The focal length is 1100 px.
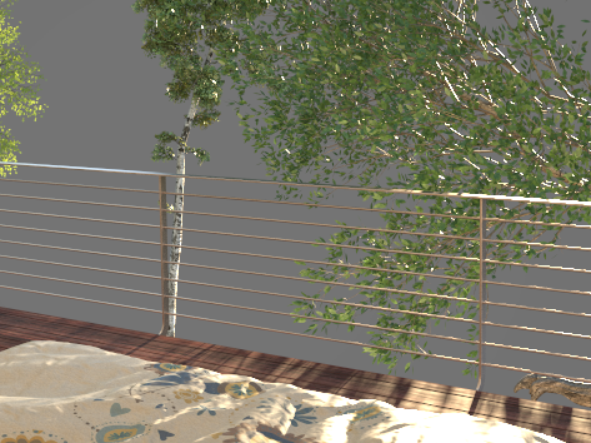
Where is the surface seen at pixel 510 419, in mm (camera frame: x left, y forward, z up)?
(-778, 4028, -715)

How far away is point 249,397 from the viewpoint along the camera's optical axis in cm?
245

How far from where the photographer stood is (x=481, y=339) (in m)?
4.39

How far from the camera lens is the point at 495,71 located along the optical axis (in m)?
7.01

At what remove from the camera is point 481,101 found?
11112 mm

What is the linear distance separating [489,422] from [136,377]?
0.84m

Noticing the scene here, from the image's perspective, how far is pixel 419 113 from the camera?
7035 mm

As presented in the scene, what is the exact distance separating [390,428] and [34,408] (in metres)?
0.74

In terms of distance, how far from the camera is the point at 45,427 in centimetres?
224

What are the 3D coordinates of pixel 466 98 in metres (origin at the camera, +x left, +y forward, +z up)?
(-1.74, 11.15, 1.25)

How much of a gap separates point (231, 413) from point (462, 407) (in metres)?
2.02

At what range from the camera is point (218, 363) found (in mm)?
4790

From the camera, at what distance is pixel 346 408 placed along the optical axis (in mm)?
2369

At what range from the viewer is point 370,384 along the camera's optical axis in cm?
446

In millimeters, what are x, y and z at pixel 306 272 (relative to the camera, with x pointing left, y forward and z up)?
(-94, 9146, -415)
